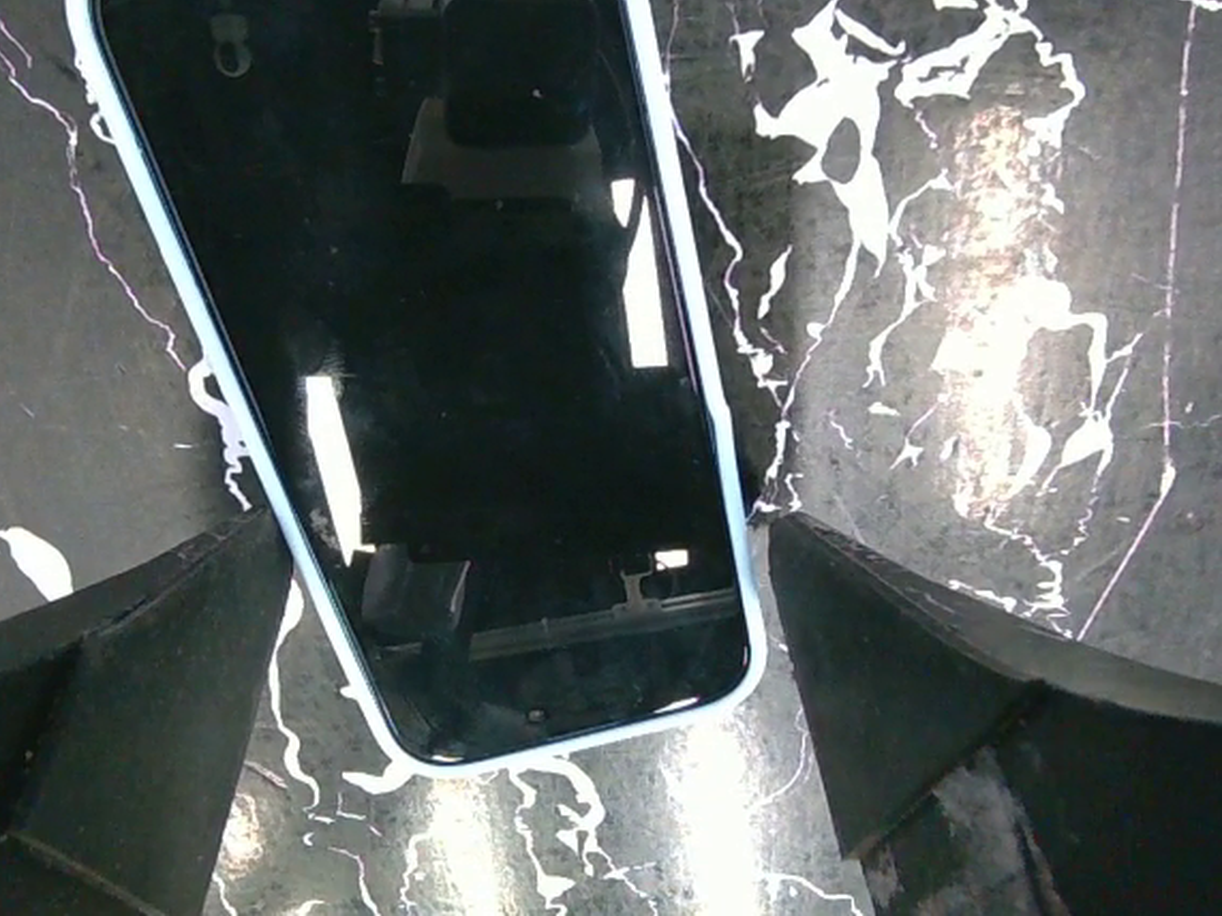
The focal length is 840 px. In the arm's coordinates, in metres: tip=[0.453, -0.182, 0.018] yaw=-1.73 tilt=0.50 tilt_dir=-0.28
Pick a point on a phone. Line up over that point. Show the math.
Phone: pixel (382, 101)
Going straight down, the gripper lands at: (529, 518)
Gap right in the image: about -0.021 m
Gap up in the image: about 0.070 m
Image right, in the arm's axes = (cos(yaw), sin(yaw)) = (cos(-1.73), sin(-1.73)) = (-0.159, -0.987)
Image up, in the arm's axes = (-sin(yaw), cos(yaw)) = (0.987, -0.159)
Move = gap right * image right + gap up * image up = -0.021 * (-0.159, -0.987) + 0.070 * (0.987, -0.159) = (0.072, 0.010) m
New position = tip + move = (0.453, -0.182) + (0.072, 0.010) = (0.525, -0.172) m
Distance to move = sqrt(0.072^2 + 0.010^2) = 0.073 m
Already lined up (within 0.02 m)? 0.073 >= 0.02, so no
